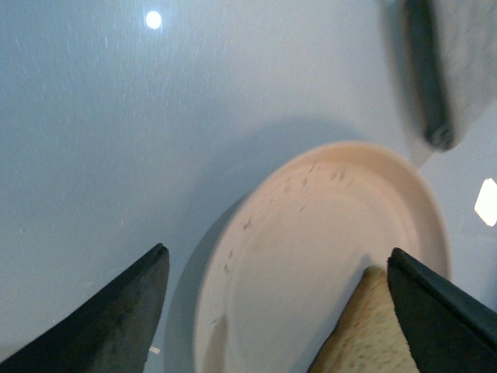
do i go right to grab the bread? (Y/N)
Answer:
Y
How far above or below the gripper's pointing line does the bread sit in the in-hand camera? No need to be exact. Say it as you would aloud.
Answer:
thirteen centimetres down
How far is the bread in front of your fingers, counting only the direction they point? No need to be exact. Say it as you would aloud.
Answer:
five centimetres
